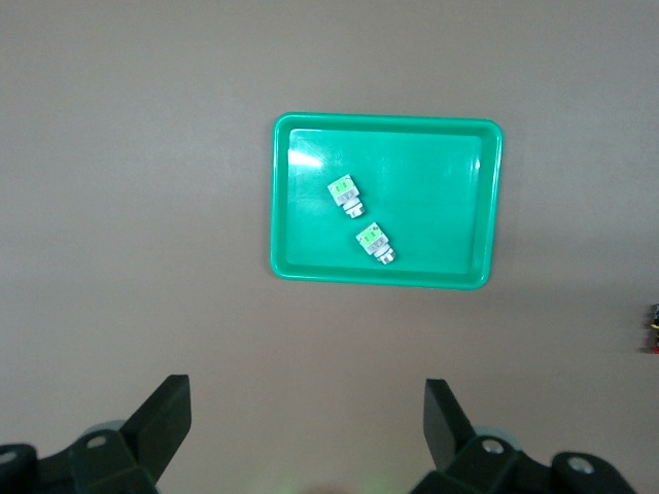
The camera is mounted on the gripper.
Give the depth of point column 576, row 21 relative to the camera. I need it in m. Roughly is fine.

Approx. 0.56 meters

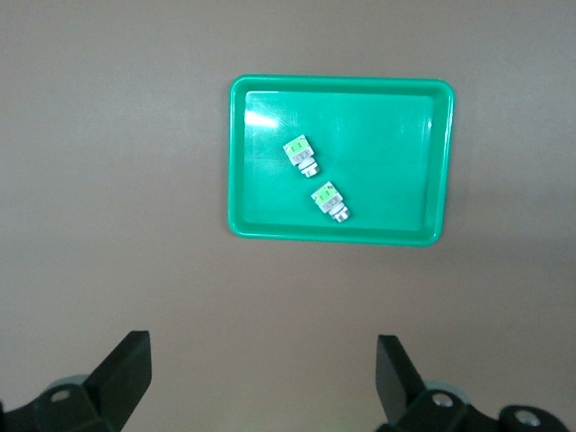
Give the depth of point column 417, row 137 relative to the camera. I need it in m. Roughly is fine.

Approx. 0.60 meters

